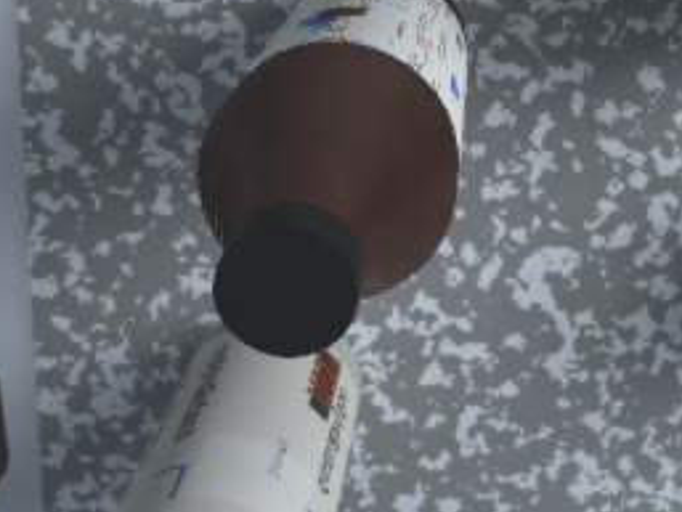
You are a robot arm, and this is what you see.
- distance from camera to the bottle seen at <335, 157>: 252mm
- distance from camera to the spot at pixel <75, 112>: 433mm
- distance from camera to the spot at pixel <524, 457>: 475mm
